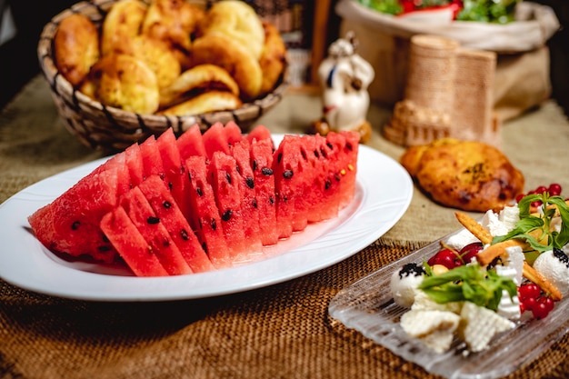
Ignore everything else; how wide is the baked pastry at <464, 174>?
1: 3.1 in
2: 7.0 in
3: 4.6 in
1
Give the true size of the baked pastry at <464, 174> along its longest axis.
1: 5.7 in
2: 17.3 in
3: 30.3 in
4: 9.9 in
1
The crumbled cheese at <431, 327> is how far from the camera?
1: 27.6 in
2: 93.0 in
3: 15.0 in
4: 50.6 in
1
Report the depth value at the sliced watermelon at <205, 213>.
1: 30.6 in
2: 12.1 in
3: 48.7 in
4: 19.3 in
1
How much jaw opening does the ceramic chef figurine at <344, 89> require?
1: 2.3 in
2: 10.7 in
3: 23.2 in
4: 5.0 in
1
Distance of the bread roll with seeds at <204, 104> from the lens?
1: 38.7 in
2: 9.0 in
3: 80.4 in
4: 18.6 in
1
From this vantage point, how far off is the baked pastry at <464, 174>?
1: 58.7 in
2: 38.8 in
2
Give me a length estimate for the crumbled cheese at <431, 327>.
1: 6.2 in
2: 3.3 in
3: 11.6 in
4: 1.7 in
4
